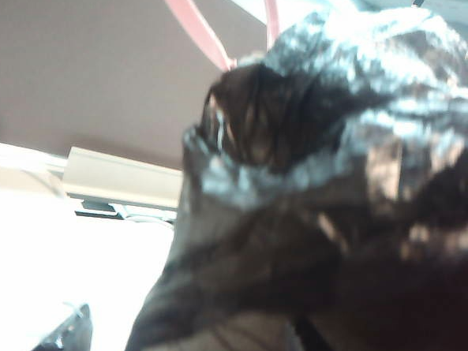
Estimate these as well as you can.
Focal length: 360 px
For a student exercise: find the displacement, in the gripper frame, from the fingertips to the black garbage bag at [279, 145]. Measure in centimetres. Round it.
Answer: right 2 cm, up 4 cm, forward 2 cm
